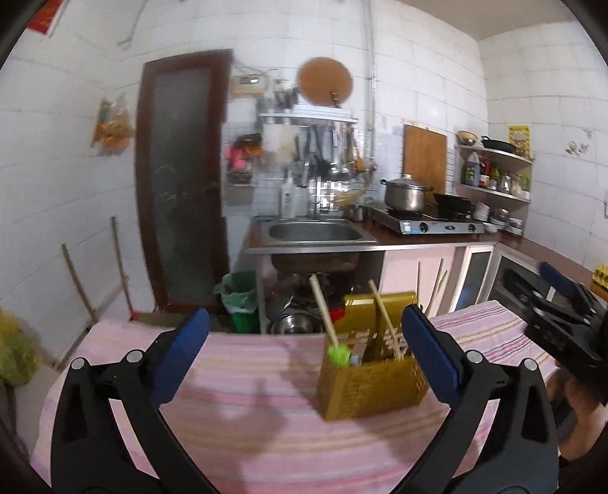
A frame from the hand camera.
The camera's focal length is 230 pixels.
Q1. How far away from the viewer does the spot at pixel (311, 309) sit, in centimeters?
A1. 140cm

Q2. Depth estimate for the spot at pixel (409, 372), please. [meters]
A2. 0.23m

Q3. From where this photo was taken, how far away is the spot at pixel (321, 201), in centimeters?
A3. 143cm

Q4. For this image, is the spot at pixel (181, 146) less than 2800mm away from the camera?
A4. Yes

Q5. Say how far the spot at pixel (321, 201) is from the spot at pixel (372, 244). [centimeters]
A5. 53cm

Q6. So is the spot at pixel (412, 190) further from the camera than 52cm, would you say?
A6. Yes

